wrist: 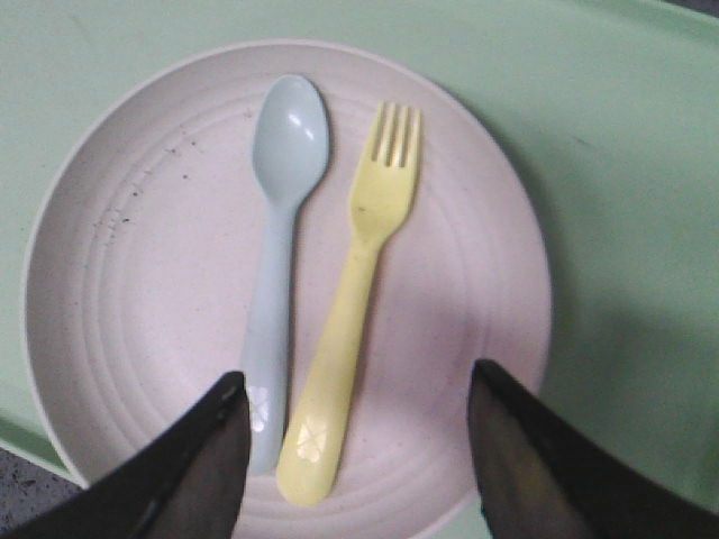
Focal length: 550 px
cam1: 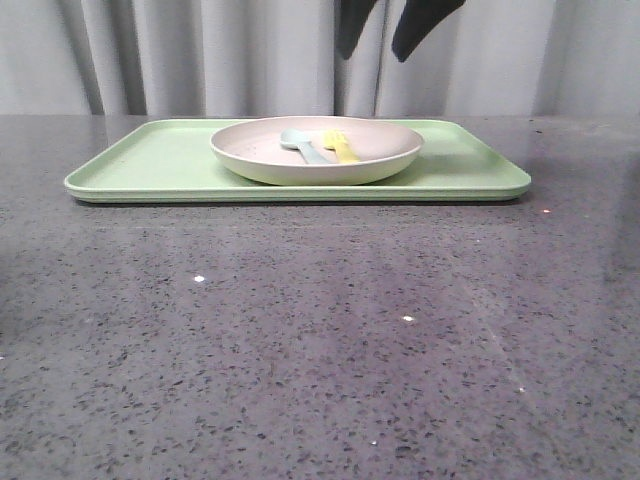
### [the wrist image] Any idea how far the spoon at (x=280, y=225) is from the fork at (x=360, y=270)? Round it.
0.04 m or so.

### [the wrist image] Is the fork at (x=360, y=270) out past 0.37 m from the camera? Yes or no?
no

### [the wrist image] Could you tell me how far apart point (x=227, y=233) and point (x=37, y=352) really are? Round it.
Around 0.08 m, point to point.

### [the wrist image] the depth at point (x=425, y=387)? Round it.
It's 0.22 m away.

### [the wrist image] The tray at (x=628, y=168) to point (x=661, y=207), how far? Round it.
Estimated: 0.02 m.

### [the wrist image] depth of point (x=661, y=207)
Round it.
It's 0.22 m away.

